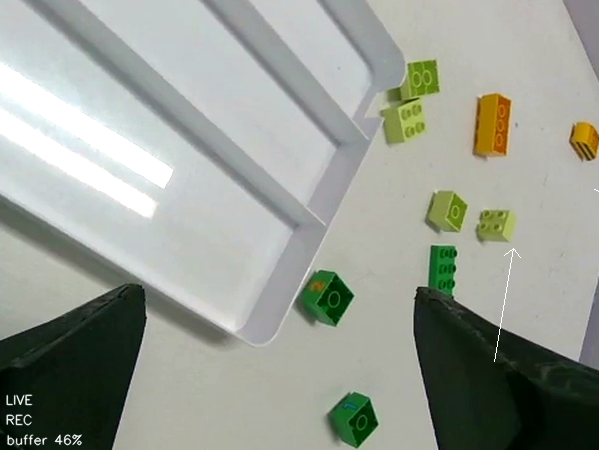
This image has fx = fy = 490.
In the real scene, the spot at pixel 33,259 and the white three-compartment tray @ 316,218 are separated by 7.3 inches, point to point.
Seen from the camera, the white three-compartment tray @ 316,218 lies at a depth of 14.1 inches.
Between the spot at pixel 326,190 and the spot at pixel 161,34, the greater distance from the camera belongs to the spot at pixel 326,190.
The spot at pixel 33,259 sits 10.4 inches from the camera.
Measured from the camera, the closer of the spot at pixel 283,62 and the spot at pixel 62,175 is the spot at pixel 62,175.
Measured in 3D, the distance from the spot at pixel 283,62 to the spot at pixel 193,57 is 2.6 inches.
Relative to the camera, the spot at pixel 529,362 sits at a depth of 3.4 inches.
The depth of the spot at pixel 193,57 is 12.6 inches.
